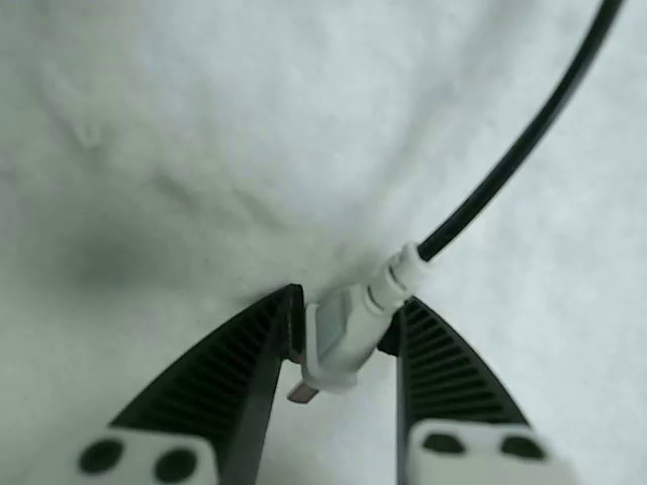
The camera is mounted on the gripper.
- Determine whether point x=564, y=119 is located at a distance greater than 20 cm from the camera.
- no
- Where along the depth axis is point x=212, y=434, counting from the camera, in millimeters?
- 82 mm
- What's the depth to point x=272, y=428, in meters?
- 0.145 m
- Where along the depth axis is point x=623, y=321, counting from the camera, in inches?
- 4.8 in
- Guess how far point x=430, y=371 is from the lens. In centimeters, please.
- 9.7 cm
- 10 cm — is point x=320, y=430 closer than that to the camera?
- no
